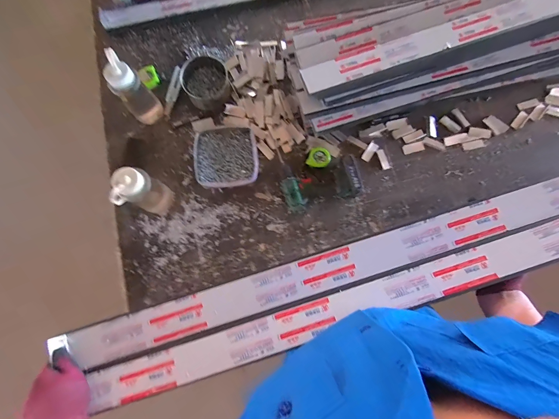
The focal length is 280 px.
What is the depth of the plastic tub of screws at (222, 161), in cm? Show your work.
Edge pixels: (193, 158), (258, 158)
Real size ≈ 20.0 cm
Apparent size = 258 - 193 = 65 px
Distance from the camera = focal length · real size / apparent size = 280 · 20.0 / 65 = 86.2 cm
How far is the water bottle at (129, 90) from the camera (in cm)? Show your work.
Edge pixels: (104, 49), (163, 115)
Real size ≈ 26.6 cm
Apparent size = √((163 - 104)² + (115 - 49)²) = 89 px
Distance from the camera = focal length · real size / apparent size = 280 · 26.6 / 89 = 83.7 cm
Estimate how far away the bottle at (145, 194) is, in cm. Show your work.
Edge pixels: (110, 183), (174, 197)
Real size ≈ 18.2 cm
Apparent size = √((174 - 110)² + (197 - 183)²) = 66 px
Distance from the camera = focal length · real size / apparent size = 280 · 18.2 / 66 = 77.2 cm
